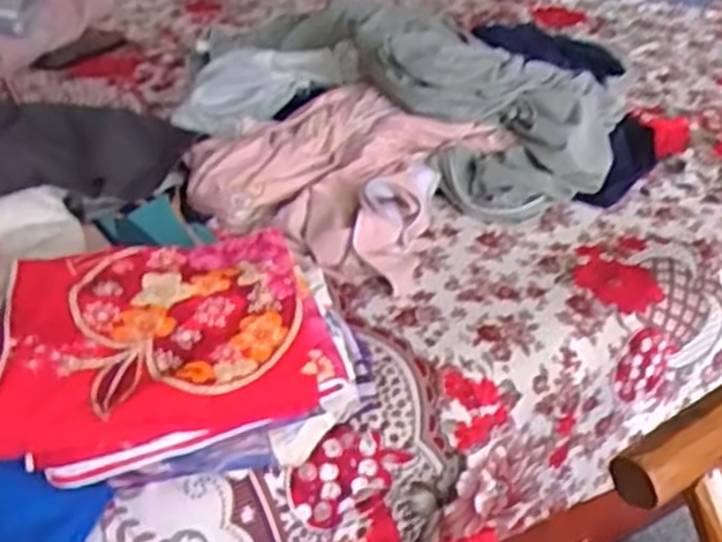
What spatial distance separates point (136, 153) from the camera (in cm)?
89.9

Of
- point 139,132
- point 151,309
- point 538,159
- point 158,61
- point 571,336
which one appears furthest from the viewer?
point 158,61

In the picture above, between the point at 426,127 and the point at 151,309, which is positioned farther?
the point at 426,127

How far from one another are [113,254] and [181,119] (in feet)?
1.434

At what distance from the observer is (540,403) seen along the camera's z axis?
0.706 m

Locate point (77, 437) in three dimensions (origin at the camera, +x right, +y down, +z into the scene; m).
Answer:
(-0.182, 0.107, 0.540)

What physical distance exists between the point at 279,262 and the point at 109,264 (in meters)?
0.126

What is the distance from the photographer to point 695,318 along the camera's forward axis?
78.0 centimetres

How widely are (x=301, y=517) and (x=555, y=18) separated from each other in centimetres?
108.8

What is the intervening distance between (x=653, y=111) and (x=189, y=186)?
0.638 meters

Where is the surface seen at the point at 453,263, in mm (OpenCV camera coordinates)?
(92, -7, 814)

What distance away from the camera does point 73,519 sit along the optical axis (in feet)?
1.817

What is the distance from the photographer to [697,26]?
134.6 cm

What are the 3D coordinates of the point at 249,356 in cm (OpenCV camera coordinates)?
(-7.7, 6.0, 57.7)

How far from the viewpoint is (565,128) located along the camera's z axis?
2.878 ft

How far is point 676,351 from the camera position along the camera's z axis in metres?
0.780

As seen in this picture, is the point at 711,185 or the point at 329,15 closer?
the point at 711,185

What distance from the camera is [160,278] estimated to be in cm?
62.5

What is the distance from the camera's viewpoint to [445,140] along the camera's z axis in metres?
0.926

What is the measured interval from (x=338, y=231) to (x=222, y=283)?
7.46 inches

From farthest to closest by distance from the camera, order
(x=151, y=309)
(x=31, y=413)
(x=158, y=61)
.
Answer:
(x=158, y=61), (x=151, y=309), (x=31, y=413)

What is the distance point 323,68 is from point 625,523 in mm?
658
